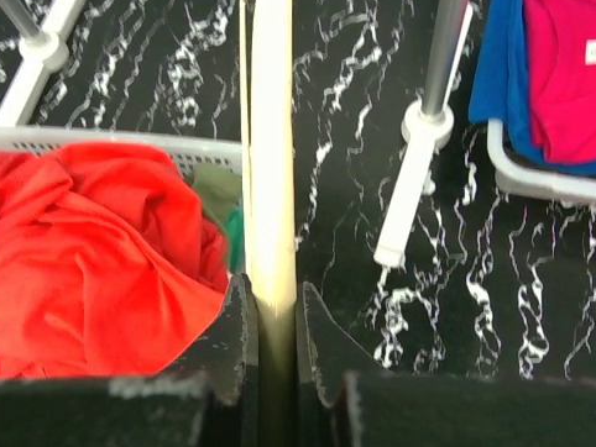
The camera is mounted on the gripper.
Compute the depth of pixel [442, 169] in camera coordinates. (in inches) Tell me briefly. Seen from the camera, pixel [442, 169] lies at a depth of 22.8 in.
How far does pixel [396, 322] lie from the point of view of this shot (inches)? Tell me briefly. From the viewpoint of this photo, pixel [396, 322] is 20.4 in away.
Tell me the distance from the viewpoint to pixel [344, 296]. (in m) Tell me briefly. Pixel [344, 296] sits 0.531 m from the camera.
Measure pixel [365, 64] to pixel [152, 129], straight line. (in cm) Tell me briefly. The estimated distance from pixel [152, 129] to pixel [365, 64] is 29.0 cm.
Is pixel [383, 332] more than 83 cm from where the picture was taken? no
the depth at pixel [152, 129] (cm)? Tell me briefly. From where the picture was taken, pixel [152, 129] is about 62.3 cm away.
